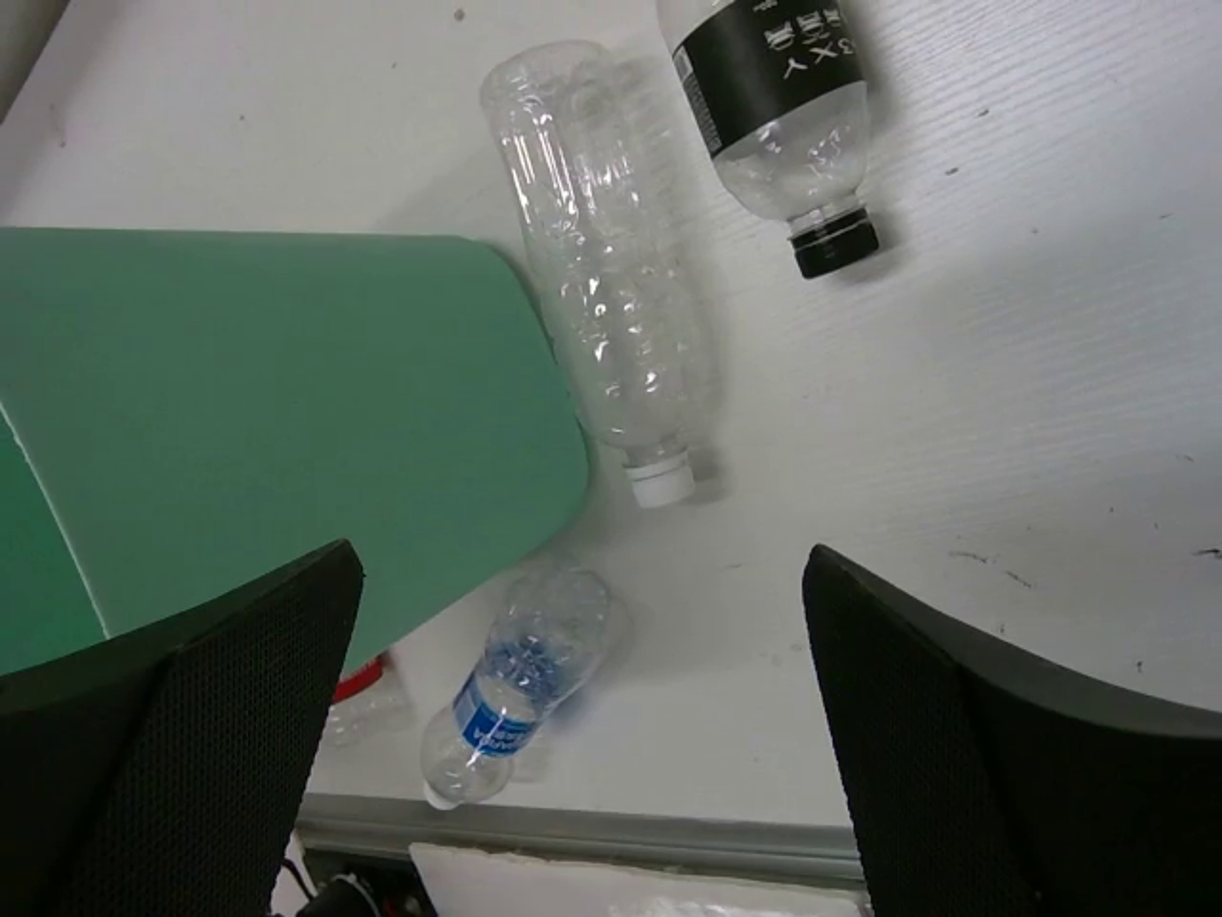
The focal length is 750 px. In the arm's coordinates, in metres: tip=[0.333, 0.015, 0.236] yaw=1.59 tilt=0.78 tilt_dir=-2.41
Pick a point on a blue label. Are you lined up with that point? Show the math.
Blue label: pixel (499, 736)
Going straight down, the gripper lands at: (877, 374)
Offset right in the image ≈ -0.183 m
Offset up in the image ≈ -0.234 m
Image right, in the arm's axes = (cos(yaw), sin(yaw)) = (cos(1.59), sin(1.59)) = (-0.019, 1.000)
Image up, in the arm's axes = (-sin(yaw), cos(yaw)) = (-1.000, -0.019)
Move = offset right × image right + offset up × image up = -0.183 × (-0.019, 1.000) + (-0.234) × (-1.000, -0.019) = (0.237, -0.179) m
Target = tip + move = (0.333, 0.015) + (0.237, -0.179) = (0.570, -0.164) m
Distance to move = √(0.237² + (-0.179)²) = 0.297 m
Lined up (within 0.02 m)? 0.297 ≥ 0.02, so no
